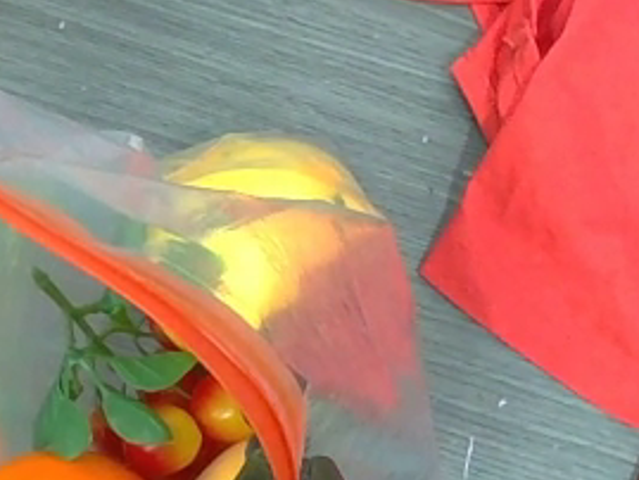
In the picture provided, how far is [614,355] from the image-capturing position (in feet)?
1.172

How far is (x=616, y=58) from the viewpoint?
34.8 cm

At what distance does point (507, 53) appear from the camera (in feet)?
1.179

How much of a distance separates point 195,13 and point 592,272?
186 millimetres

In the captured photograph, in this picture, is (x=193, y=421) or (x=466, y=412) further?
(x=466, y=412)

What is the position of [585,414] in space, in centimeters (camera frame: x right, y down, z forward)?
(10.3, 6.8, 35.7)

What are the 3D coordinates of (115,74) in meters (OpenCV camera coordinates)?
(-0.082, -0.065, 0.382)

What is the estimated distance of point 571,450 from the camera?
1.162ft

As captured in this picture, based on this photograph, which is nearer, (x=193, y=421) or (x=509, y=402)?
(x=193, y=421)

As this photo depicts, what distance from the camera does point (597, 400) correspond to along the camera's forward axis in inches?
14.03

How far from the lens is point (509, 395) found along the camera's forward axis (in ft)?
1.176

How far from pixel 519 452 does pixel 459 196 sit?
0.103 metres

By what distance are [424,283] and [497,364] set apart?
4.2 centimetres

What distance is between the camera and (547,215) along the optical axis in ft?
1.151

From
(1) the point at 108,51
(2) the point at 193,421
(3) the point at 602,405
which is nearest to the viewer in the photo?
(2) the point at 193,421

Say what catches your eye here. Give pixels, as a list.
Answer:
- orange-red zipper (150, 293)

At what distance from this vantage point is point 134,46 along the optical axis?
0.384 metres

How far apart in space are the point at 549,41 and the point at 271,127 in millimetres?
109
